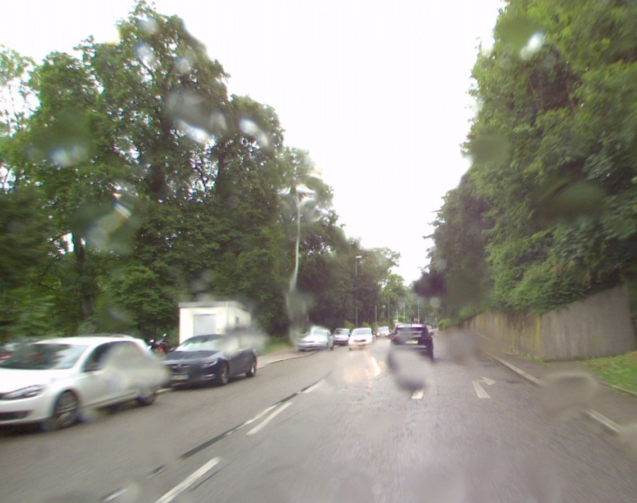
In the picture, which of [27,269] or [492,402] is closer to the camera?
[492,402]

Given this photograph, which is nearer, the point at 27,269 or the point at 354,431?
the point at 354,431

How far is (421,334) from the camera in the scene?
21.1 metres

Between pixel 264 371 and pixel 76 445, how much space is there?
1302 cm

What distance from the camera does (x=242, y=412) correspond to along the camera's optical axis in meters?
10.1

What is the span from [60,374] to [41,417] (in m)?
0.80

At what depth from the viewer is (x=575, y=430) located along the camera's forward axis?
6990 millimetres

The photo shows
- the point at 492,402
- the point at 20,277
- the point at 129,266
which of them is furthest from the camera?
the point at 129,266

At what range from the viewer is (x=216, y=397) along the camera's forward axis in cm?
1290

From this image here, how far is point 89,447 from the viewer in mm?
7870

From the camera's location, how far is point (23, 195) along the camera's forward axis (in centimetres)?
1411

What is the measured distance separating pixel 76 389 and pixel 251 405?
3.03 metres

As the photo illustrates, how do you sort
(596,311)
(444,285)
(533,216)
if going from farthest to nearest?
(444,285) > (533,216) > (596,311)

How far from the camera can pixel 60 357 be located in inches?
462

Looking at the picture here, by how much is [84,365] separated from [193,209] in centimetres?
3157

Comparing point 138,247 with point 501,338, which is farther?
point 138,247

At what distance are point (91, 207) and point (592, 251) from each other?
30.2 m

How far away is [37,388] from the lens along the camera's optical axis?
963 cm

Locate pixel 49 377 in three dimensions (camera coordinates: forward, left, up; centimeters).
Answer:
(996, 437, -215)

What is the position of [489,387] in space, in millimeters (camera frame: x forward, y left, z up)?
(12246, -4126, -3195)

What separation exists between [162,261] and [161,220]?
8.48ft

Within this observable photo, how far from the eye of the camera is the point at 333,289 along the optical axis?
5135 centimetres

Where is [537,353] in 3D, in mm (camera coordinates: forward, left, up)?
(18930, -8194, -3710)
